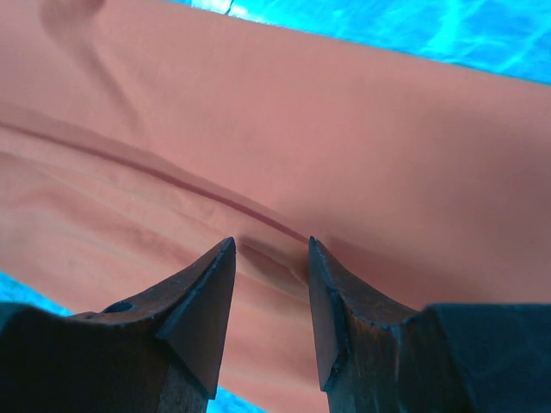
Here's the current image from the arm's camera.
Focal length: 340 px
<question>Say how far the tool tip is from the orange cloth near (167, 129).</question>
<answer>approx 8.5 cm</answer>
